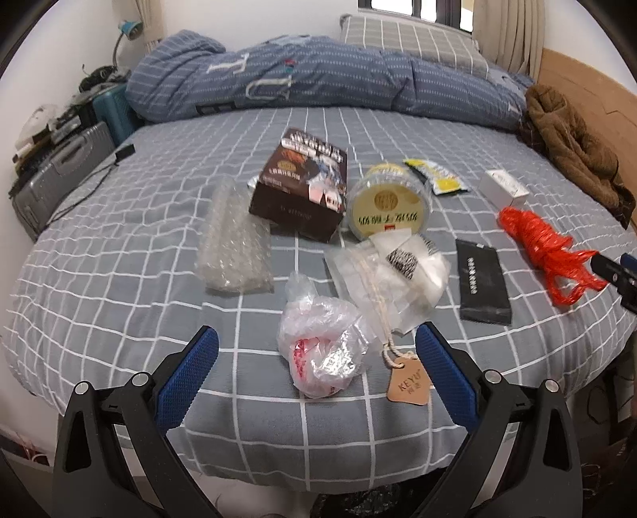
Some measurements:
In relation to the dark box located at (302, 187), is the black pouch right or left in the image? Right.
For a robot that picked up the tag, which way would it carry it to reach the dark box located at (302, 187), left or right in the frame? Left.
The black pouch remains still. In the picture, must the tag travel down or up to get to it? Up.
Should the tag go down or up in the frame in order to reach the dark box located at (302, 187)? Up.
